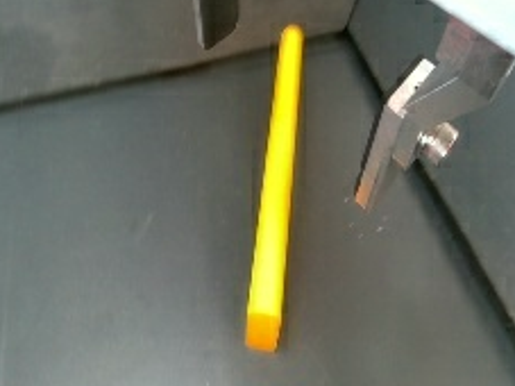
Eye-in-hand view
What's the distance from my viewpoint to the yellow bar seen at (266, 287), in m? A rough figure will do. Just the number. 0.15
Quick one: is the yellow bar seen at (266, 287) under 0.031 m wide? Return a boolean. True
